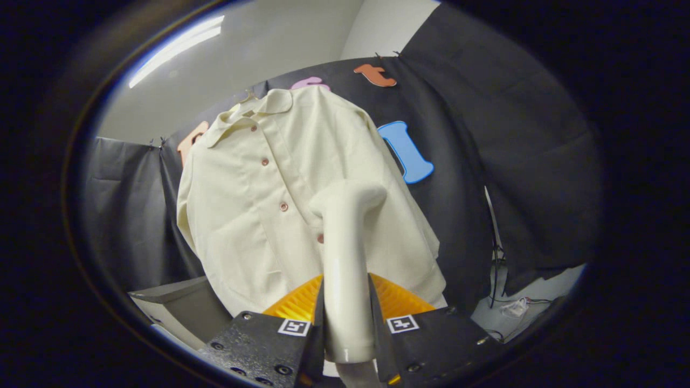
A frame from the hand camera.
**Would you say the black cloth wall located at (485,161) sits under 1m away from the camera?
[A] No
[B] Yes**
B

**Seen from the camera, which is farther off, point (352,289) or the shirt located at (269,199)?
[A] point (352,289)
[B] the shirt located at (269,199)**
B

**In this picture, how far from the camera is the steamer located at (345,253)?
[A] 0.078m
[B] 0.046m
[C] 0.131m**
C

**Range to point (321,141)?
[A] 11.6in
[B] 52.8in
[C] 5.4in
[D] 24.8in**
A

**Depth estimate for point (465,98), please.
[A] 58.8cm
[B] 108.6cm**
A

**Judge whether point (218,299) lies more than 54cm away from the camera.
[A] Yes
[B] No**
B

